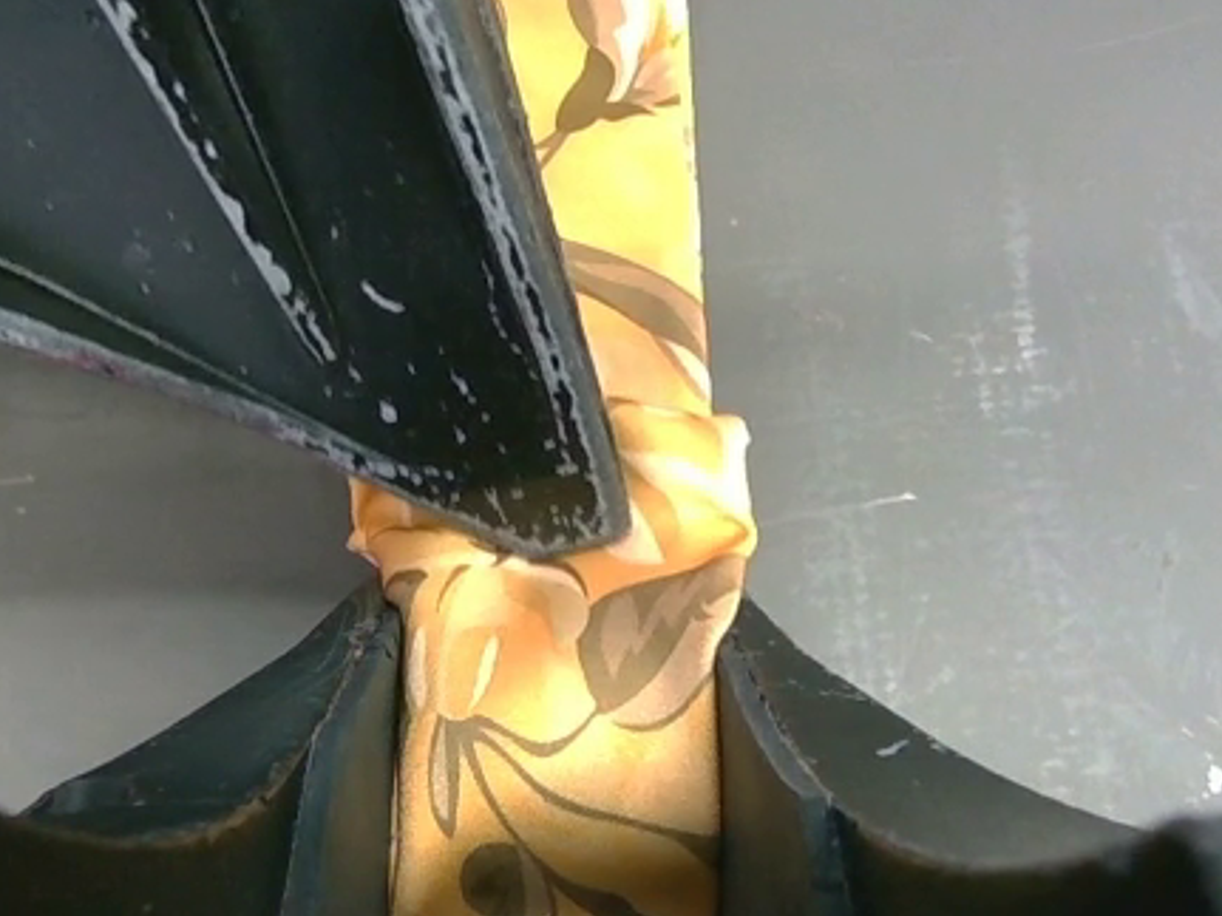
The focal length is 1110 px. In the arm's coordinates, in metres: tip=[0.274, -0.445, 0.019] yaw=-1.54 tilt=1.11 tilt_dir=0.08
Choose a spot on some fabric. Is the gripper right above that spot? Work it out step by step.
Fabric: at (559, 758)
Spot straight below the gripper: (551, 589)
Error right in the image: about 0.004 m
Error up in the image: about -0.020 m
Image right, in the arm's axes = (cos(yaw), sin(yaw)) = (cos(-1.54), sin(-1.54)) = (0.031, -1.000)
Image up, in the arm's axes = (-sin(yaw), cos(yaw)) = (1.000, 0.031)
Move = error right * image right + error up * image up = 0.004 * (0.031, -1.000) + (-0.020) * (1.000, 0.031) = (-0.020, -0.005) m
Target = tip + move = (0.274, -0.445) + (-0.020, -0.005) = (0.254, -0.450) m
Distance to move = sqrt((-0.020)^2 + (-0.005)^2) = 0.021 m
Lined up (within 0.02 m)? 0.021 >= 0.02, so no
